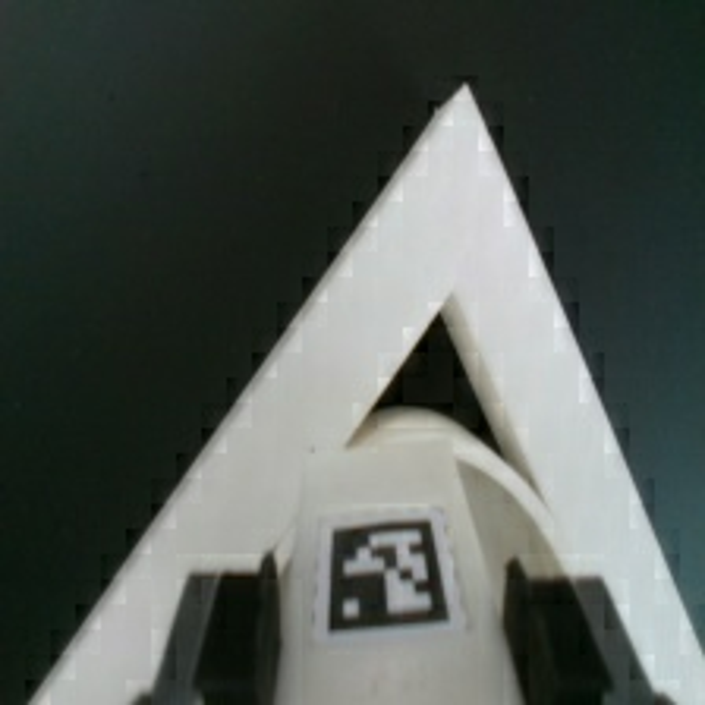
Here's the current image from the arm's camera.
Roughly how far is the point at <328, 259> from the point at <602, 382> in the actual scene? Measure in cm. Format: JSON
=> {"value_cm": 9.1}
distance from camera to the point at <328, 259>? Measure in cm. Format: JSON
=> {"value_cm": 15.0}
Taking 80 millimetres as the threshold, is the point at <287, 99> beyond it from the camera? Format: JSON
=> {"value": true}
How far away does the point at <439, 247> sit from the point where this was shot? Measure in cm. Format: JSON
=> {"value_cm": 12.3}
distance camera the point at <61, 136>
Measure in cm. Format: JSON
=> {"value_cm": 14.1}
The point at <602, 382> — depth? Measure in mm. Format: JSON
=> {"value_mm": 160}
